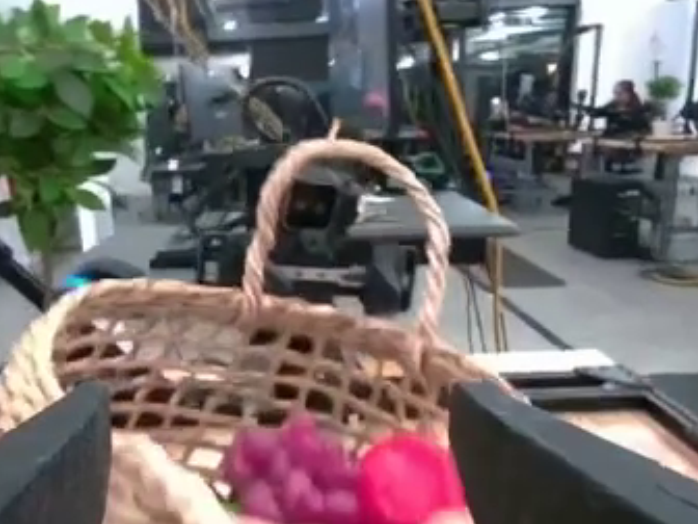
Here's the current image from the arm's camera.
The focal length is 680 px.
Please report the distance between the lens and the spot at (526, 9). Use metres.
Approx. 5.528 metres.

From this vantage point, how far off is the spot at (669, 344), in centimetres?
Approx. 335.9 centimetres.

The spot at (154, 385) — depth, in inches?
Approx. 15.6 inches.

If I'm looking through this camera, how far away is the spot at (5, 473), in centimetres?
Approx. 6.6 centimetres.

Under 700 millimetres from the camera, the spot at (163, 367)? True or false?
True.

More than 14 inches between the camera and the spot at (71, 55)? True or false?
True.

